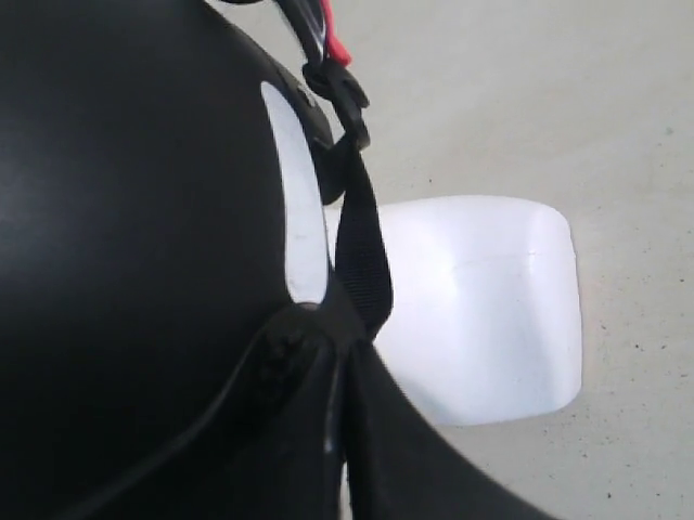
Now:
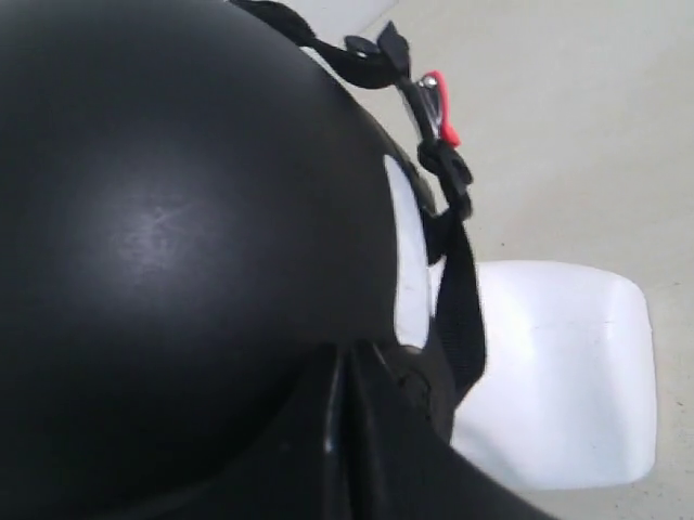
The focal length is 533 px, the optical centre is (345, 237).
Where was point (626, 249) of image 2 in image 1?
[550, 176]
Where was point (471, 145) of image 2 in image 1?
[395, 76]
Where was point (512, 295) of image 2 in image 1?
[434, 234]
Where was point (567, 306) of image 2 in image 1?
[489, 240]
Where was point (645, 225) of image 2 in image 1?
[568, 150]
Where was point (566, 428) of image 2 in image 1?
[492, 363]
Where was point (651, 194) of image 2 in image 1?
[573, 117]
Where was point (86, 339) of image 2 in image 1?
out of view
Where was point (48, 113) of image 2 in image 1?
out of view
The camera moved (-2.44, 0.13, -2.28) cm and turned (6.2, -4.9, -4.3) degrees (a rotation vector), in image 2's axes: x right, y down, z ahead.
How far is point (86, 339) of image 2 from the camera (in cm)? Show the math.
In image 1: out of view, so can't triangulate
Depth ~ 9.1 cm
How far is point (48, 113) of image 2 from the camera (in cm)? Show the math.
In image 1: out of view, so can't triangulate
Depth ~ 10.0 cm
